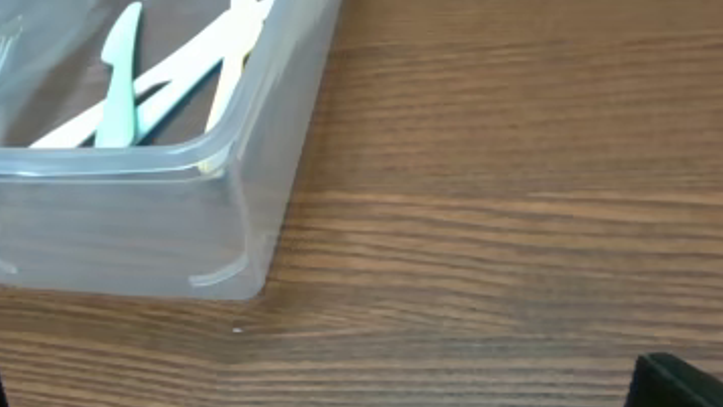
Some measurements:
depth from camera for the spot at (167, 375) 0.262 m, roughly.
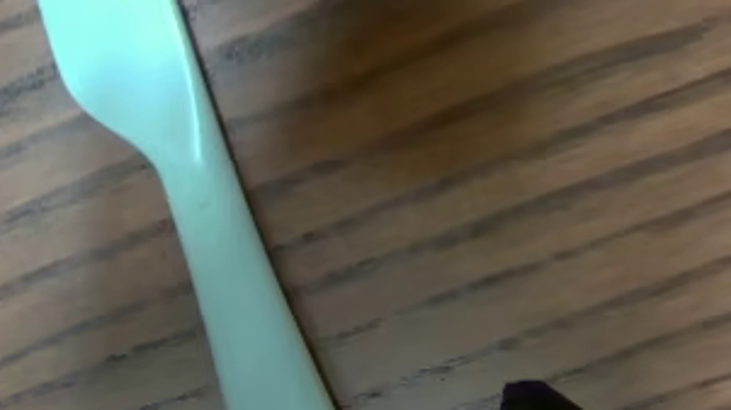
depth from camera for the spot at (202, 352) 0.139 m, roughly.
